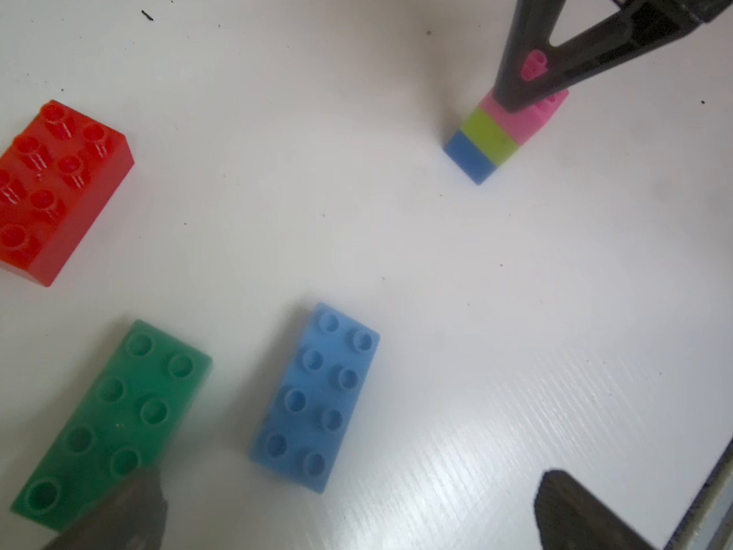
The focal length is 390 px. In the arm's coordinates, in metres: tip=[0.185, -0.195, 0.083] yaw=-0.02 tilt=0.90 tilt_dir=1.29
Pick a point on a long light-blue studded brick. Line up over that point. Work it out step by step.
Long light-blue studded brick: at (317, 398)
Going straight down, the gripper lands at: (307, 475)
Error right in the image ≈ 0.003 m
Error up in the image ≈ 0.025 m
Image right, in the arm's axes = (cos(yaw), sin(yaw)) = (cos(-0.02), sin(-0.02)) = (1.000, -0.020)
Image up, in the arm's axes = (-sin(yaw), cos(yaw)) = (0.020, 1.000)
Move = error right × image right + error up × image up = 0.003 × (1.000, -0.020) + 0.025 × (0.020, 1.000) = (0.004, 0.025) m
Target = tip + move = (0.185, -0.195) + (0.004, 0.025) = (0.189, -0.170) m
Distance to move = √(0.004² + 0.025²) = 0.025 m
Lined up before moving (within 0.02 m)? 0.025 ≥ 0.02, so no
